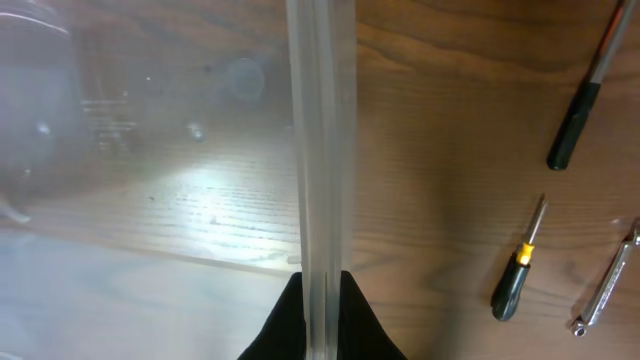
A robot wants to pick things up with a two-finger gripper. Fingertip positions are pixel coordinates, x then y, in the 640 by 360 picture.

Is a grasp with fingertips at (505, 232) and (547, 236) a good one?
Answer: No

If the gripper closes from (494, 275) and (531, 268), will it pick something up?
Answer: Yes

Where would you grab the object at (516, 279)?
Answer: [[488, 277], [529, 278]]

